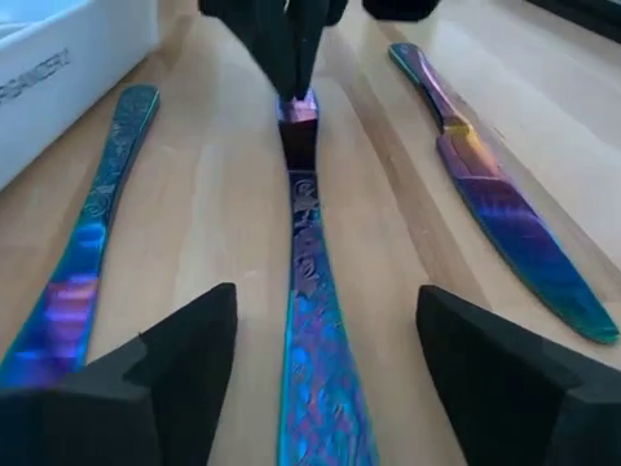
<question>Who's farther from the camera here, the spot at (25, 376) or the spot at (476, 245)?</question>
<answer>the spot at (476, 245)</answer>
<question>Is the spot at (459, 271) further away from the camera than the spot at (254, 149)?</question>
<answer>nope</answer>
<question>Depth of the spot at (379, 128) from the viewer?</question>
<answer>18.2 centimetres</answer>
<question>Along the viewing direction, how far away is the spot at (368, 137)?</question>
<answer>17.6 centimetres</answer>
